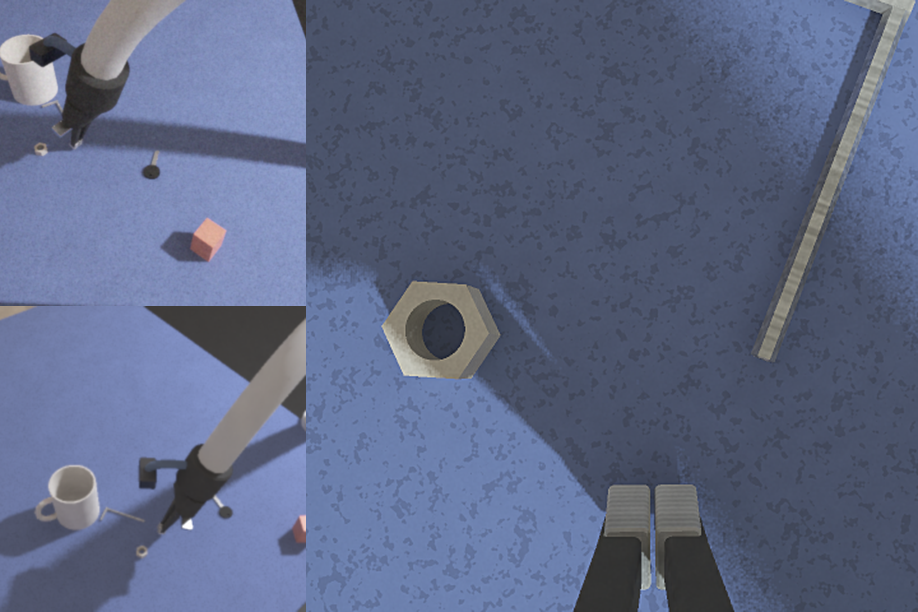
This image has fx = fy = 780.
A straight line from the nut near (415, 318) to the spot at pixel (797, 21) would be 0.104 metres long.
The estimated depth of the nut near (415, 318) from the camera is 0.166 metres.
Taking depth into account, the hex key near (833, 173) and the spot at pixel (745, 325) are 0.037 metres apart.
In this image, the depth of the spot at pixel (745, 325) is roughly 0.165 metres.
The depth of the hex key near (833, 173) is 0.161 metres.
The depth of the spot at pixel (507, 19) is 0.175 metres.
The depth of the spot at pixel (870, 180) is 0.165 metres.
